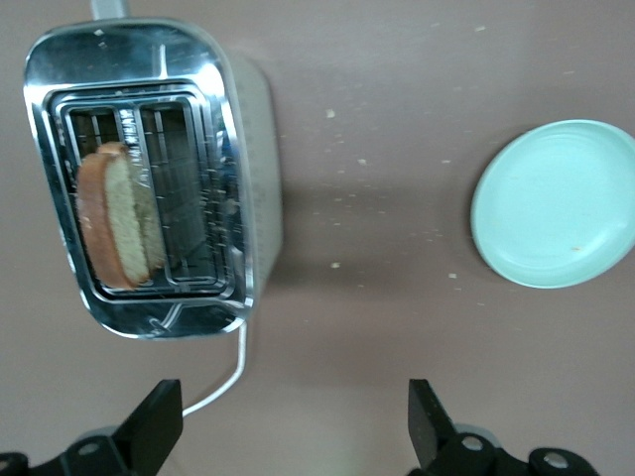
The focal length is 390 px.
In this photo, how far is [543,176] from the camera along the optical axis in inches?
17.46

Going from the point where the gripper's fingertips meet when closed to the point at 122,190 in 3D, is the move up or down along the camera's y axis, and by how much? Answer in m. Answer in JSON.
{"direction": "up", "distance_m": 0.099}

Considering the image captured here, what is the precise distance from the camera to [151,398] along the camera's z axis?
133 millimetres

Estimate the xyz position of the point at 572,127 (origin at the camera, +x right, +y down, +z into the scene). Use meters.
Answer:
(0.276, -0.126, 0.417)

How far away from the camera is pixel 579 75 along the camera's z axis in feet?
1.36

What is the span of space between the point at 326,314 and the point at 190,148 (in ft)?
1.01

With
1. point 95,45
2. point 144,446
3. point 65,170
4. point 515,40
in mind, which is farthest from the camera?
point 515,40

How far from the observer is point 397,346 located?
1.736 feet

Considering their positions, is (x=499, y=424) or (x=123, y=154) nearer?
(x=123, y=154)

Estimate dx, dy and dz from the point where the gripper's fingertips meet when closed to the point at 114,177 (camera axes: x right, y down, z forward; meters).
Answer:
(-0.131, -0.107, 0.097)

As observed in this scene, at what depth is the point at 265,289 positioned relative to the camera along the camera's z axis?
20.08 inches

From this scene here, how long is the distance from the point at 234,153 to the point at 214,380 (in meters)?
0.40

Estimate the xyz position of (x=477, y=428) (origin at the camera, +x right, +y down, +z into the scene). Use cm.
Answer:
(23.3, 27.7, 56.7)

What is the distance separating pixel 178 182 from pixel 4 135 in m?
0.31

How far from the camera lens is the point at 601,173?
0.44 m

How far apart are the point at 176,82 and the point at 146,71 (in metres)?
0.02

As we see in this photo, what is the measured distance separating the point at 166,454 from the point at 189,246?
20.8 cm

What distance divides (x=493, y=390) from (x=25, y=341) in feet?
2.23

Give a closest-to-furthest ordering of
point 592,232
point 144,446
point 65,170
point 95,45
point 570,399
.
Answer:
point 144,446
point 95,45
point 65,170
point 592,232
point 570,399

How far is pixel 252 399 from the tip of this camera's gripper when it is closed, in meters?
0.45

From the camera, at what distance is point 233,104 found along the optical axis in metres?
0.28

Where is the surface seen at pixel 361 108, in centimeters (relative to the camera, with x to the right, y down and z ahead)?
(4.6, -15.2, 43.5)

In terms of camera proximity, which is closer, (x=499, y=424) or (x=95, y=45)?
(x=95, y=45)

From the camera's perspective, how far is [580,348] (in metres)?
0.52

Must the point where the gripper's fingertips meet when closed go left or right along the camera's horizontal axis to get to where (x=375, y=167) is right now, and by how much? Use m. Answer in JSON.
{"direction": "right", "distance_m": 0.075}

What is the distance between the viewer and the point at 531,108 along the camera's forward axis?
427 millimetres
